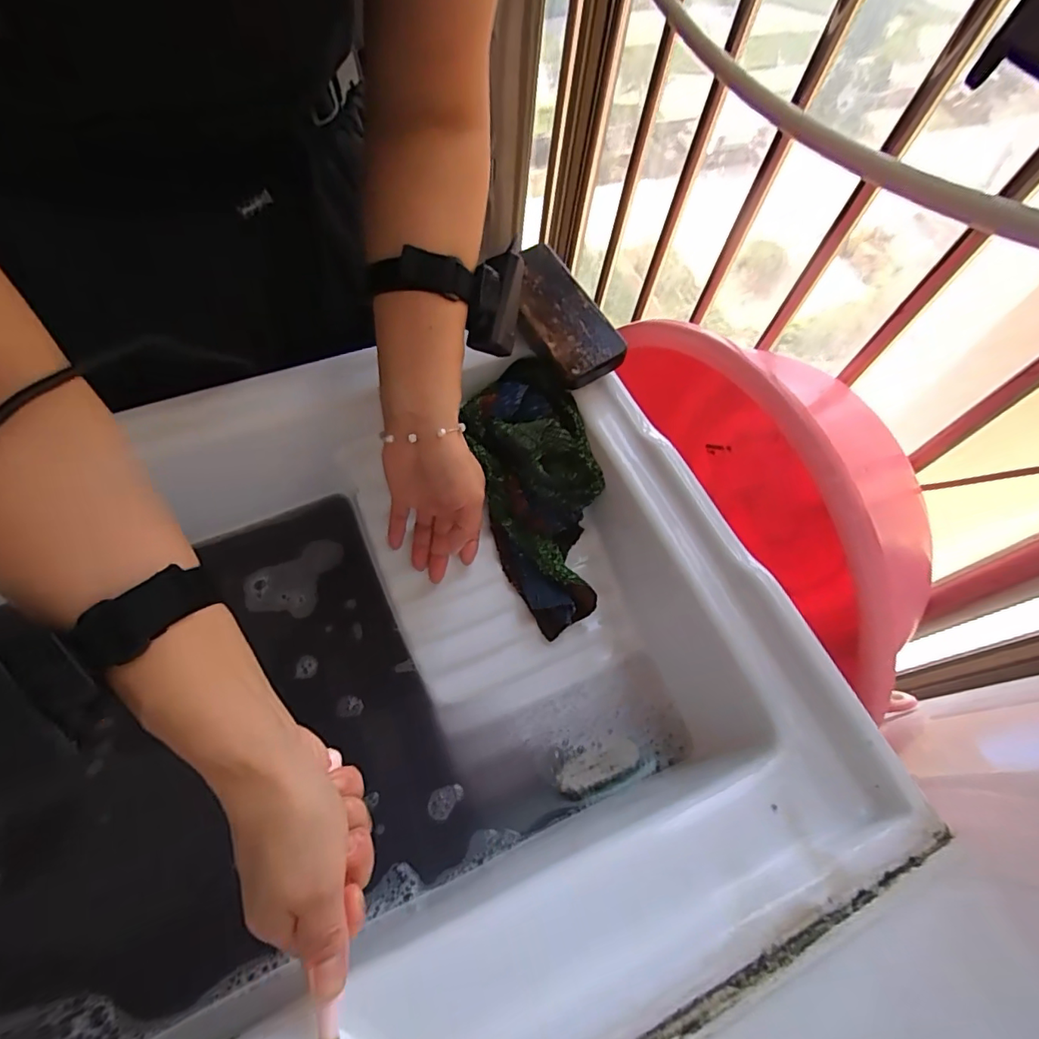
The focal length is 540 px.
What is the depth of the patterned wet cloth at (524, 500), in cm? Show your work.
Edge pixels: (510, 365), (578, 622)
Actual size ≈ 23.2 cm
Apparent size = √((578 - 510)² + (622 - 365)²) = 266 px
Depth = focal length × actual size / apparent size = 540 × 23.2 / 266 = 47.1 cm
